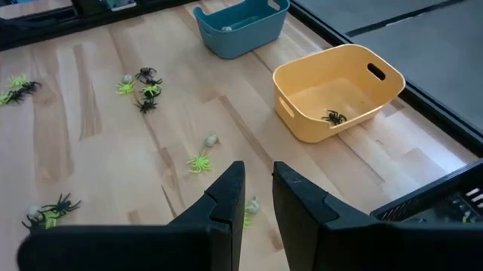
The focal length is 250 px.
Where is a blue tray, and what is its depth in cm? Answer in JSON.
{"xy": [232, 36], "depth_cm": 37.6}
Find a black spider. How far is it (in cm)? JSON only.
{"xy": [148, 105], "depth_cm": 35.9}
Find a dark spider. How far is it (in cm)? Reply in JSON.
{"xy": [336, 117], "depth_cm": 33.6}
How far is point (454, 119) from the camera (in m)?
0.315
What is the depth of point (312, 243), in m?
0.066
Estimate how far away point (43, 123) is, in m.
0.341
